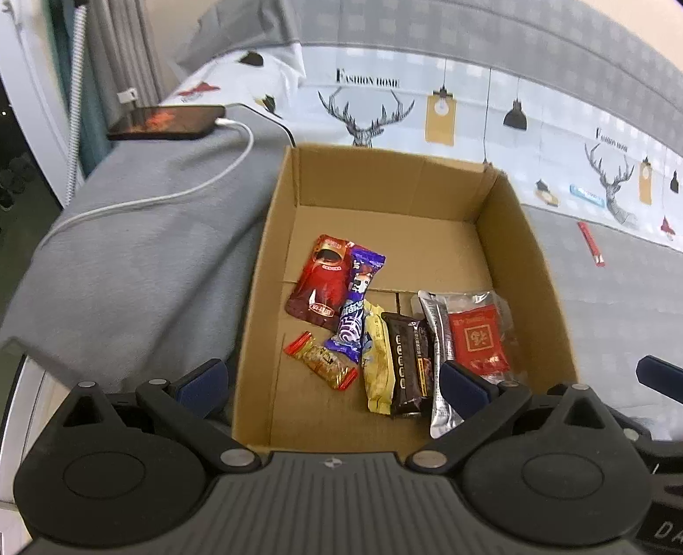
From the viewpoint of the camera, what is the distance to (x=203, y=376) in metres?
0.112

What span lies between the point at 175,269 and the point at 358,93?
51.7 cm

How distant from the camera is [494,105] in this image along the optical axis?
1.842 feet

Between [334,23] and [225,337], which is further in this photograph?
[334,23]

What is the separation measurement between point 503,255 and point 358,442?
0.283 m

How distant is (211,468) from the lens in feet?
0.183

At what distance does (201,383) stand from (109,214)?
234 millimetres

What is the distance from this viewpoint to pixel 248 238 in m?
0.382

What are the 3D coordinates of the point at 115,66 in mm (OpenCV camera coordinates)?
(-517, -489, 495)

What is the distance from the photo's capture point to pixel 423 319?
1.136ft

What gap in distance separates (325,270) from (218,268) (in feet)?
0.401

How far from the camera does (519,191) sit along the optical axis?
566 millimetres

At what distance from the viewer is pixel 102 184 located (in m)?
0.269

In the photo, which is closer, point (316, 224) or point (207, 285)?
point (207, 285)

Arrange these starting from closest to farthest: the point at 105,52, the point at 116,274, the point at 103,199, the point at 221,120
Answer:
1. the point at 116,274
2. the point at 103,199
3. the point at 221,120
4. the point at 105,52

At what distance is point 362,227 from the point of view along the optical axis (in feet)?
1.442

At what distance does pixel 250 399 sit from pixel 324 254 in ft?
0.680

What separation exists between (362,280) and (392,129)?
0.414 meters

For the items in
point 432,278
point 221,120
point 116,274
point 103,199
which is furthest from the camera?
point 432,278

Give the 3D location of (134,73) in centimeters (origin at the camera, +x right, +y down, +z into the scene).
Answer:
(-57.1, -57.1, 63.4)

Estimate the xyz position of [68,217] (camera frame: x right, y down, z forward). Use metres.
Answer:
(-0.271, -0.061, 0.235)

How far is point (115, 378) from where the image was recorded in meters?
0.194

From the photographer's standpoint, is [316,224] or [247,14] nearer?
[316,224]
